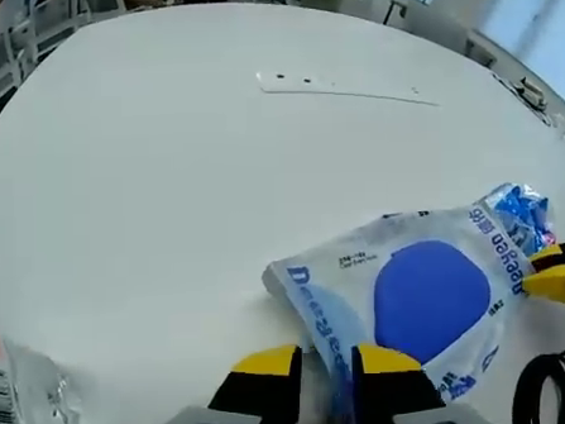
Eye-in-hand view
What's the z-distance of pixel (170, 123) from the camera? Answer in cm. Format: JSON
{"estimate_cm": 22.0}
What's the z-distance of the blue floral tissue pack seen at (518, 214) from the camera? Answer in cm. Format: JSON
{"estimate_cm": 20.1}
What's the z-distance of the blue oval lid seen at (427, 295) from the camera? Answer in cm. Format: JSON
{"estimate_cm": 14.2}
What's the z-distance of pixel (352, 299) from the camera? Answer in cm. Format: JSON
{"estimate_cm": 13.4}
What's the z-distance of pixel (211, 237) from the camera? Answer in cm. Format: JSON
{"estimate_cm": 16.0}
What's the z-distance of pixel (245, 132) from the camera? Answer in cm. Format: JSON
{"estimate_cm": 22.4}
